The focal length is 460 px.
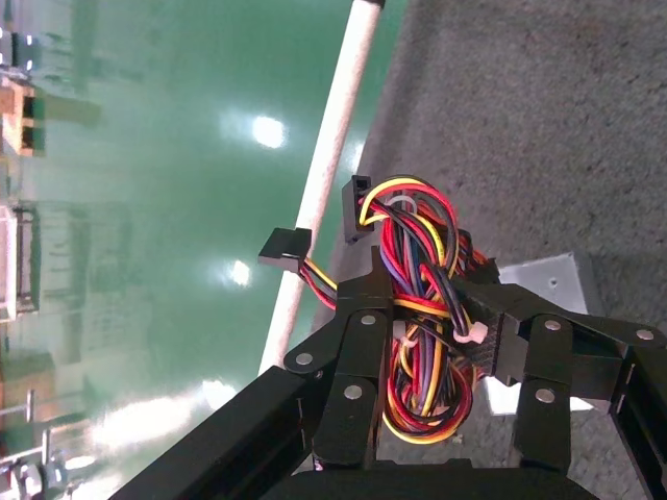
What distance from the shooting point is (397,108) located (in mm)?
492

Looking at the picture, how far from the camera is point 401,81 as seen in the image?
1.595 ft

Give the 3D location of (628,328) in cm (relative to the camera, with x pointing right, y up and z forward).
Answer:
(7.7, -2.0, 11.1)

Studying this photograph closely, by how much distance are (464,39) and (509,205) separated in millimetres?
169

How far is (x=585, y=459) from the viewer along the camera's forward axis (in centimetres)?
35.3

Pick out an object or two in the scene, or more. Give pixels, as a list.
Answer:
- case (546, 281)

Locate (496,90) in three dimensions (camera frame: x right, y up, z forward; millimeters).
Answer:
(151, 148, 409)

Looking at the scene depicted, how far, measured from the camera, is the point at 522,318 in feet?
0.403

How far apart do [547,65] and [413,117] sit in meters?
0.143

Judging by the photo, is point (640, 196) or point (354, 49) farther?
point (354, 49)

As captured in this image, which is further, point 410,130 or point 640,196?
point 410,130

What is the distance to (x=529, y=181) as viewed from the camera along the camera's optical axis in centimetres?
39.0

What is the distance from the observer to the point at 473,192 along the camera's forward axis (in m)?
0.430

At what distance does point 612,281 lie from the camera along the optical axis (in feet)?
1.126

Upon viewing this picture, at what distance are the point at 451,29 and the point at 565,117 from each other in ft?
0.496

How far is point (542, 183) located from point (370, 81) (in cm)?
22.6

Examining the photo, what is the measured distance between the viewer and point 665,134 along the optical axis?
0.314 metres

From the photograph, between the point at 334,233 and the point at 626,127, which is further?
the point at 334,233
